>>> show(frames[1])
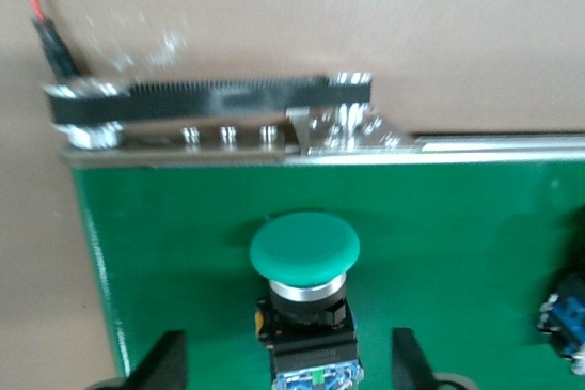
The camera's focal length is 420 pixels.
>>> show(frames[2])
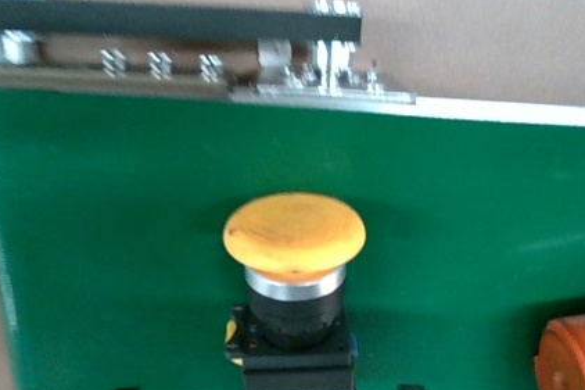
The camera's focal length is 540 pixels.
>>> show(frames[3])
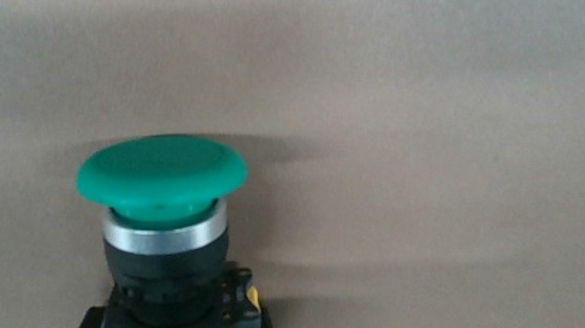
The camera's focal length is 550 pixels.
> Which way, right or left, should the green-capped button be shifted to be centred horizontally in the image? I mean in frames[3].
Right
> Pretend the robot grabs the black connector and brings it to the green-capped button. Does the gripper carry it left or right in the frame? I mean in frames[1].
Right
